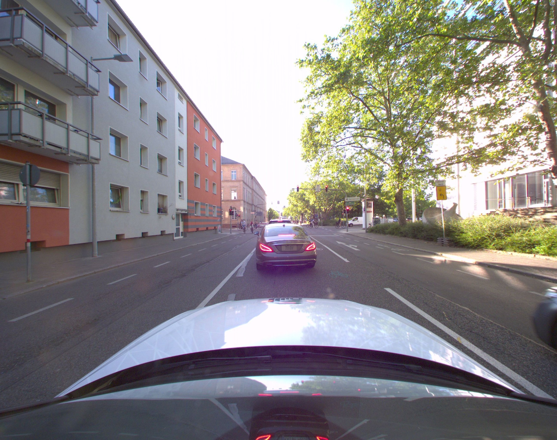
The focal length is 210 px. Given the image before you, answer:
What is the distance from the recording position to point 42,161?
7.38 metres

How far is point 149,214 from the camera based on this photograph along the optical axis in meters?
13.1

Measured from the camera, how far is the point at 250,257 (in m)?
8.74

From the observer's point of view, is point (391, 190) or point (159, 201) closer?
point (159, 201)

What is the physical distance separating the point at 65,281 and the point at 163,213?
9166 millimetres

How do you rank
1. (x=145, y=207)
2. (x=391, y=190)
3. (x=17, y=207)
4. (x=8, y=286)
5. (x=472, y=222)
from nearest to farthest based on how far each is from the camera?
(x=8, y=286), (x=17, y=207), (x=472, y=222), (x=145, y=207), (x=391, y=190)

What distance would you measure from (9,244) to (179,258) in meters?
4.87

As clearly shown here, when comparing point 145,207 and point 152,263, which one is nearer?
point 152,263

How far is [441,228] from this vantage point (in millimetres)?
11726

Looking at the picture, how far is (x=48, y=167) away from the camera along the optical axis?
7.53 m

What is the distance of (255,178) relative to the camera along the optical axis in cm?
5878

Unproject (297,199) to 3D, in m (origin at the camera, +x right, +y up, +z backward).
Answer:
(5.03, 6.44, -70.67)

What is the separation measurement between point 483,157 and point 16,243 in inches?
687

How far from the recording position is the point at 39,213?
720cm

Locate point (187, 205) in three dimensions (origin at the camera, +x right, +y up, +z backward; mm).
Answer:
(-8348, 1177, -18272)

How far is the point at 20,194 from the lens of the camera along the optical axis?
703 cm

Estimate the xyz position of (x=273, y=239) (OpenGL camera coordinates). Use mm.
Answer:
(-234, -557, -5771)

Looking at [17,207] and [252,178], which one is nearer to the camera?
[17,207]

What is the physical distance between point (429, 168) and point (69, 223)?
73.0ft

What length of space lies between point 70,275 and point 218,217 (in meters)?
20.3

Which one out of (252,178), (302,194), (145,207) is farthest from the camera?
(302,194)

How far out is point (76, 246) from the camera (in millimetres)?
8660

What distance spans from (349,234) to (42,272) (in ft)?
69.2
